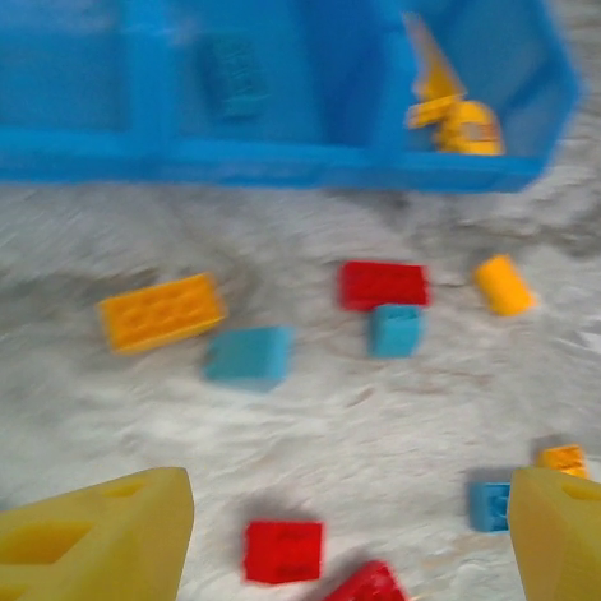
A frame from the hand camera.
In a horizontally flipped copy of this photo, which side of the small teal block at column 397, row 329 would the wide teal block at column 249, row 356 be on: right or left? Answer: right
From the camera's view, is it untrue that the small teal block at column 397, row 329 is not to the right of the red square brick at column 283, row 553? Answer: yes
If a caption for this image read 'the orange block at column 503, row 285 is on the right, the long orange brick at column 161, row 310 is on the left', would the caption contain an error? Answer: no
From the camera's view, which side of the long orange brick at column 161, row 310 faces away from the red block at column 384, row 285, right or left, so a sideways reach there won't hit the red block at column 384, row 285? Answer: left
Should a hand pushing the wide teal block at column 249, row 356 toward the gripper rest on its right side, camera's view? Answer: no
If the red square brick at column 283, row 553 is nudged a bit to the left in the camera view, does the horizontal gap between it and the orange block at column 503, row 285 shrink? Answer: no
